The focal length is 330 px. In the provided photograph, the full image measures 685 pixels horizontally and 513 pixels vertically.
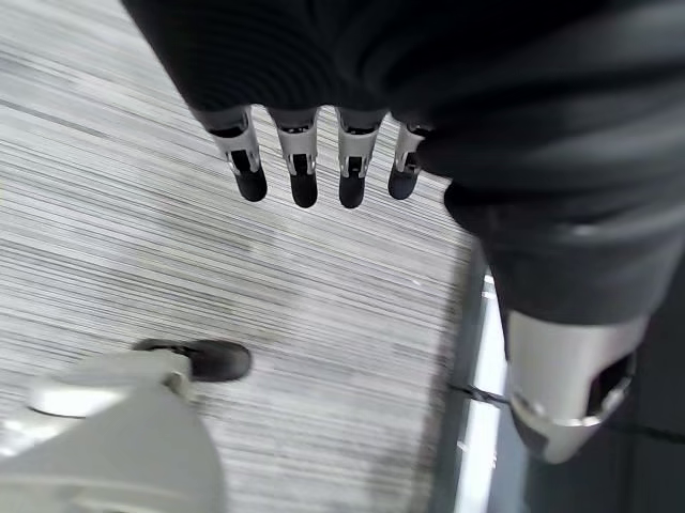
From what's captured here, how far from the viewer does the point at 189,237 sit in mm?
569

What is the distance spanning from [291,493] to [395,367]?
0.273 meters

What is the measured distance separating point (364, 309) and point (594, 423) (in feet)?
1.838

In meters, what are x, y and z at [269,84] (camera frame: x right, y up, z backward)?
(-0.019, 0.045, -0.079)

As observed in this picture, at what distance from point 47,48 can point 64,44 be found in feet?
0.091

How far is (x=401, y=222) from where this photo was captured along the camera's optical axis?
667 millimetres

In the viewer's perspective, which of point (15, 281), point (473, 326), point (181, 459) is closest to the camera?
point (181, 459)

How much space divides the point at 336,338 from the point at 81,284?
1.366 feet

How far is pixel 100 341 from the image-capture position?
51.9cm

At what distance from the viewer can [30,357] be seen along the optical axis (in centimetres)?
49.4

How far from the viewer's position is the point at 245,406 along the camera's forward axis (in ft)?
1.821

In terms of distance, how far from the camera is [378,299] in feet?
2.083

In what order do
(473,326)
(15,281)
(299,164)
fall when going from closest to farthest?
(299,164) < (15,281) < (473,326)

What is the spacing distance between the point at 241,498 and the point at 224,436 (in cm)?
10.2

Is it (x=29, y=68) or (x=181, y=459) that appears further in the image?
(x=29, y=68)

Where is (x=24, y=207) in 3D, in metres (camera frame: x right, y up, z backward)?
(-0.509, 0.105, -0.517)

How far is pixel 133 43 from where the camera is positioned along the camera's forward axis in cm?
58.7

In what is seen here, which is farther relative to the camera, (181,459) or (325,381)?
(325,381)

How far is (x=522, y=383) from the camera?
0.232ft

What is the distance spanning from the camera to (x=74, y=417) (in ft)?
0.793

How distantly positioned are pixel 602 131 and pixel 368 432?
63.6cm

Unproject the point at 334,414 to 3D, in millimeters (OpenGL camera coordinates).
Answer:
(-28, -246, -589)
